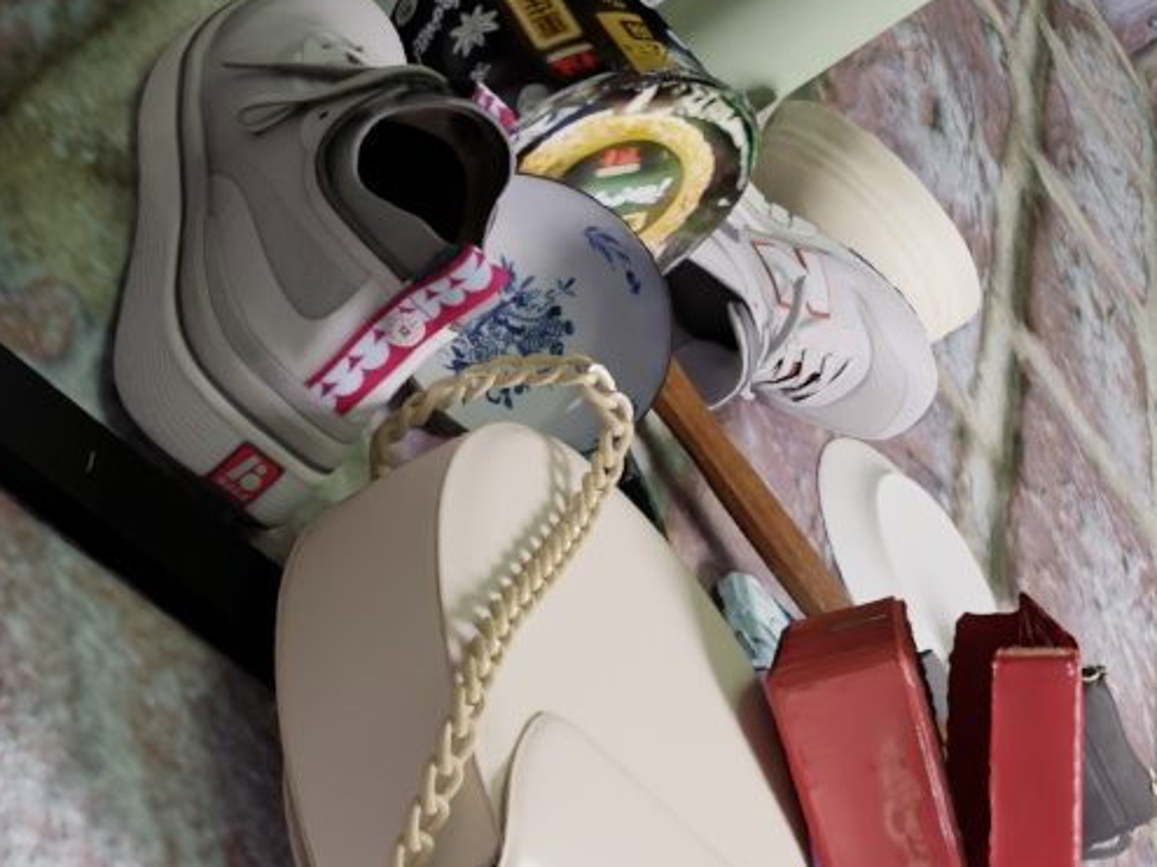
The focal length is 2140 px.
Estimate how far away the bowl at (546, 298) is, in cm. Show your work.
Edge pixels: (573, 187), (452, 431)
Physical size ≈ 10.4 cm
Apparent size = √((573 - 452)² + (431 - 187)²) = 272 px
Depth = focal length × physical size / apparent size = 2140 × 10.4 / 272 = 81.8 cm
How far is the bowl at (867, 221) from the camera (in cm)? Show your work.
Edge pixels: (768, 119), (980, 308)
Physical size ≈ 14.9 cm
Apparent size = √((980 - 768)² + (308 - 119)²) = 284 px
Depth = focal length × physical size / apparent size = 2140 × 14.9 / 284 = 112.3 cm
